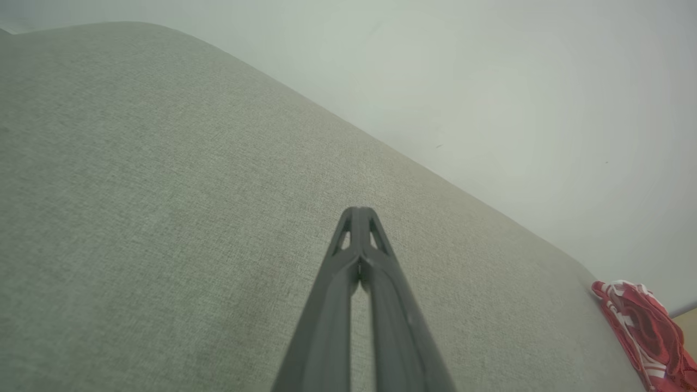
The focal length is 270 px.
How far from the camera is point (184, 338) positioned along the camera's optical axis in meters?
0.136

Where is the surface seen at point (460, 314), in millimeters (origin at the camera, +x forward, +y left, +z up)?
(241, -103, -99)

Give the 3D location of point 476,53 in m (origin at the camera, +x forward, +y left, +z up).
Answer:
(0.527, -0.259, 0.314)

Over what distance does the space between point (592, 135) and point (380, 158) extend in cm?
58.4

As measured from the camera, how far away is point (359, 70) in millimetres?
564

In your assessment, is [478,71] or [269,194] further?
[478,71]

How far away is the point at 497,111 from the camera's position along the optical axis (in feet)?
1.935

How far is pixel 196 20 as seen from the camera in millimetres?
524

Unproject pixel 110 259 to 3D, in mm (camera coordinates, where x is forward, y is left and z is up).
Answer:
(140, 132, -29)

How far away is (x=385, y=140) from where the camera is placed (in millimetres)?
652

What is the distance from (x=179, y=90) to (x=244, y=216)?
16.9 centimetres

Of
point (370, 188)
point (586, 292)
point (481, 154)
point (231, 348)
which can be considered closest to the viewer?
point (231, 348)

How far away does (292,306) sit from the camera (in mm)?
173

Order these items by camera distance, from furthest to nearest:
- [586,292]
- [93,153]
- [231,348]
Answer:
1. [586,292]
2. [93,153]
3. [231,348]

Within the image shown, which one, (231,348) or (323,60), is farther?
(323,60)

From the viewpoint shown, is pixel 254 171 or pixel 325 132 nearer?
pixel 254 171

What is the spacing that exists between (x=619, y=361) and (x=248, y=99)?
2.012 feet

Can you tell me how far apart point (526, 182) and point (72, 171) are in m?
0.834

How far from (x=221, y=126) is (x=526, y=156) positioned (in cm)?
68.9

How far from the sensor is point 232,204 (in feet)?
0.652

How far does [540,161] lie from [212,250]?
0.759 metres

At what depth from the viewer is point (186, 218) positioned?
0.576 feet

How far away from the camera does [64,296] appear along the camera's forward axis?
0.395ft
